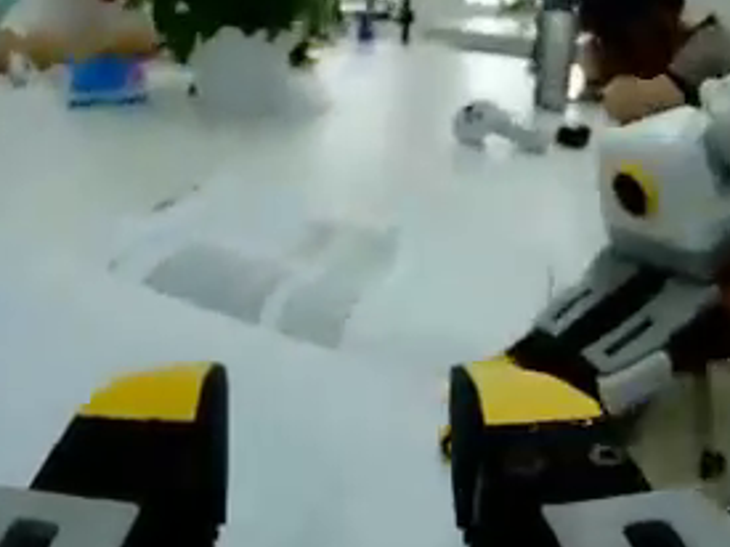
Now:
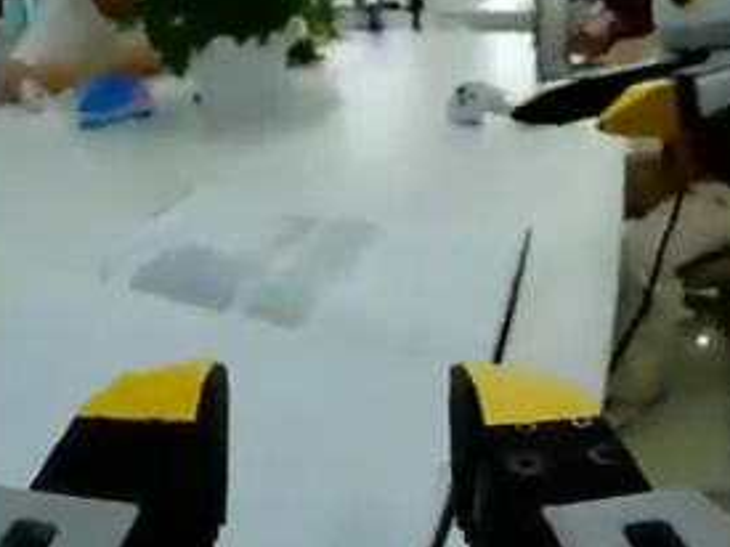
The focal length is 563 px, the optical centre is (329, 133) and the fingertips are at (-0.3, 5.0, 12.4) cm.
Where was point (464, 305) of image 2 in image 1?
[467, 322]
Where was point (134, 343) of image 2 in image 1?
[127, 340]
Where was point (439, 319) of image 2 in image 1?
[439, 336]
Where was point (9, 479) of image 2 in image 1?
[5, 479]
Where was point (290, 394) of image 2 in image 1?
[288, 400]
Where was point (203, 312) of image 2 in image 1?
[197, 310]
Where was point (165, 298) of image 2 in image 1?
[161, 295]
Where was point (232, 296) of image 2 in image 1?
[237, 299]
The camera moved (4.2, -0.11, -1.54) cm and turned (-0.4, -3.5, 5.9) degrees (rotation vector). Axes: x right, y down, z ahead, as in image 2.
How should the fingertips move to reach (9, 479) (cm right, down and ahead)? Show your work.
Same point in image 1: (5, 479)
Lens distortion: too large to triangulate
Depth by eye ≈ 18.6 cm
Right of the camera ≈ -14.3 cm
Down from the camera ≈ 15.5 cm
Offset = (right, down, depth) − fingertips = (-14.3, 15.5, 18.6) − (-0.3, 5.0, 12.4) = (-14.0, 10.5, 6.2) cm
Between the fingers? no
